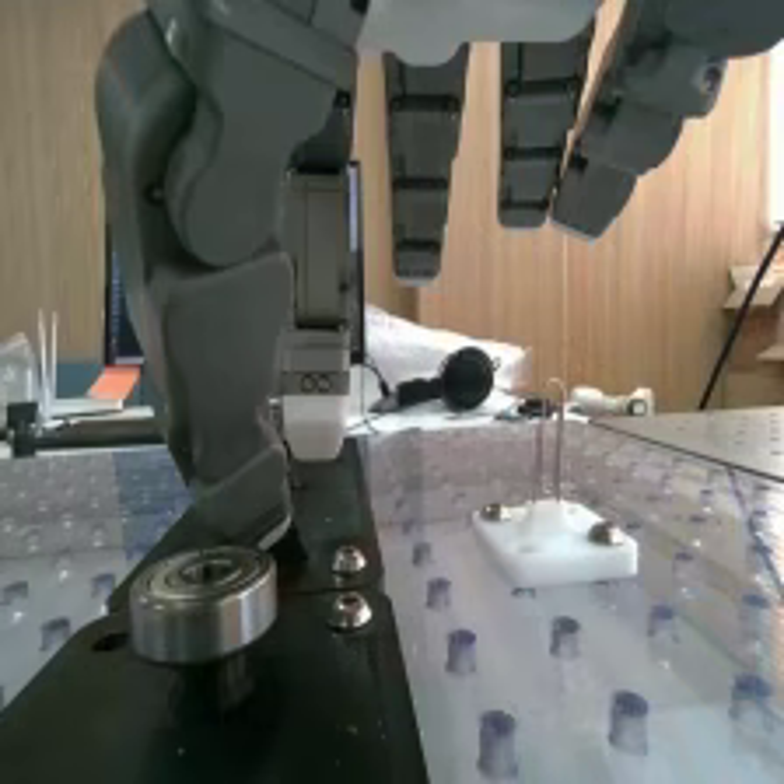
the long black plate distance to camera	8 cm.
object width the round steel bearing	2 cm.
